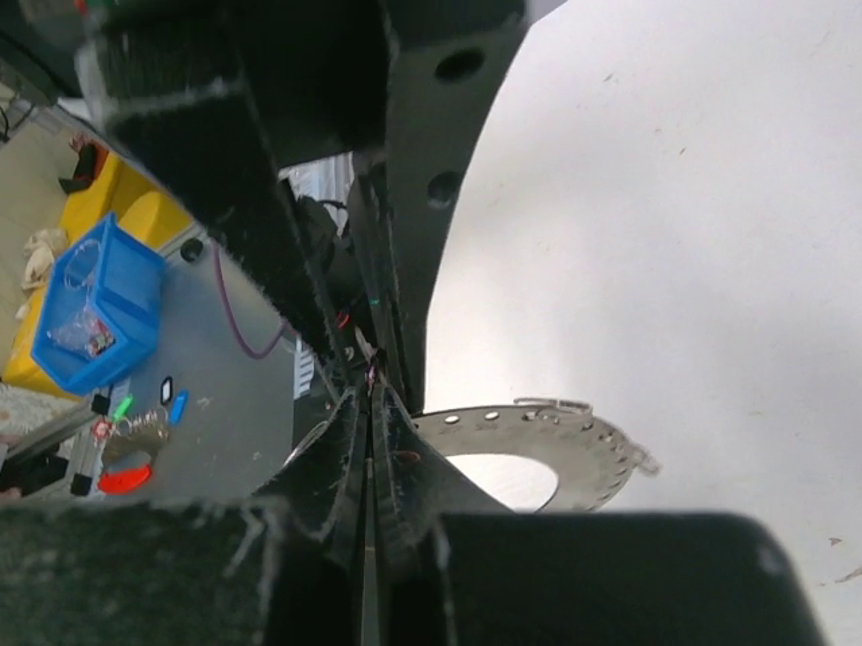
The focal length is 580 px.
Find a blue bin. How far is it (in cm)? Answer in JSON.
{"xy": [108, 272], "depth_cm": 84.1}
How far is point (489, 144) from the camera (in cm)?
61.6
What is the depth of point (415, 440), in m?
0.10
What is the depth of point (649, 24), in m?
0.55
